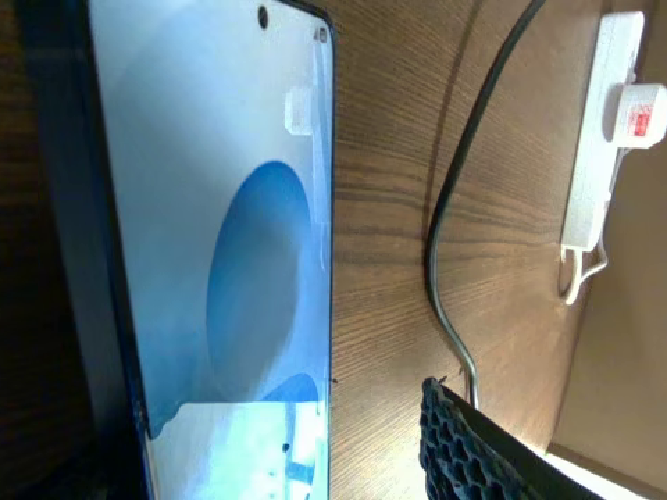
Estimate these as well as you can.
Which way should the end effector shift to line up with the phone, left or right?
Left
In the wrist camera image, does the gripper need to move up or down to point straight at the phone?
Up
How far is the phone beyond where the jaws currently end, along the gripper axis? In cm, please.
0.7cm
